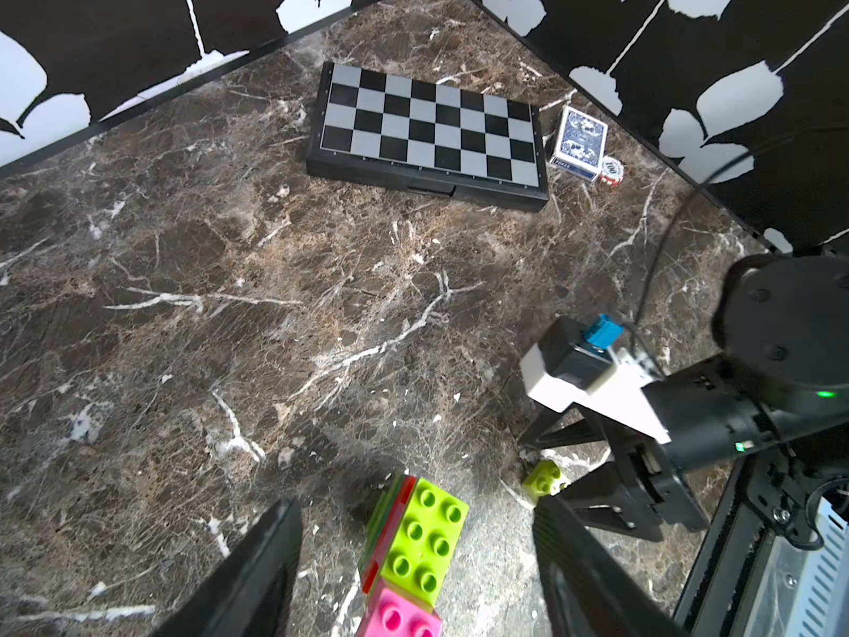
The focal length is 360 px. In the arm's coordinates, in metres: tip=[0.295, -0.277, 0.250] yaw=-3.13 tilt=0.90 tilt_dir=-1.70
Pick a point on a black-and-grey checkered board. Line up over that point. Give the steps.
Black-and-grey checkered board: pixel (430, 132)
Where the gripper would land: (362, 490)
Gap right in the picture ≈ 0.057 m
Gap up in the picture ≈ 0.361 m
Picture right, in the arm's axes = (cos(yaw), sin(yaw)) = (cos(-3.13), sin(-3.13)) = (-1.000, -0.012)
Picture up, in the arm's axes = (-sin(yaw), cos(yaw)) = (0.012, -1.000)
Move = gap right · picture right + gap up · picture up = 0.057 · (-1.000, -0.012) + 0.361 · (0.012, -1.000) = (-0.053, -0.362) m
New position = tip + move = (0.295, -0.277) + (-0.053, -0.362) = (0.242, -0.639) m
Length of the move = √((-0.053)² + (-0.362)²) = 0.366 m
Already lined up (within 0.02 m)? 0.366 ≥ 0.02, so no
